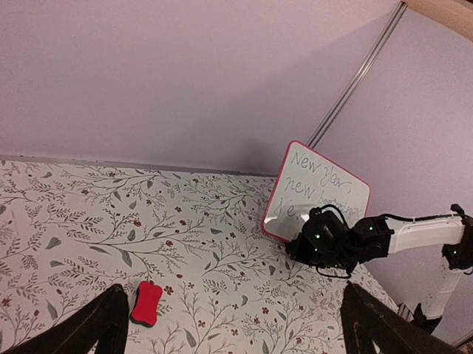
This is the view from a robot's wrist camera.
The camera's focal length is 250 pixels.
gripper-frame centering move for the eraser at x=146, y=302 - Left by 13.1 cm and down by 22.7 cm.
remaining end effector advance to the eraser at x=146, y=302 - 14.9 cm.
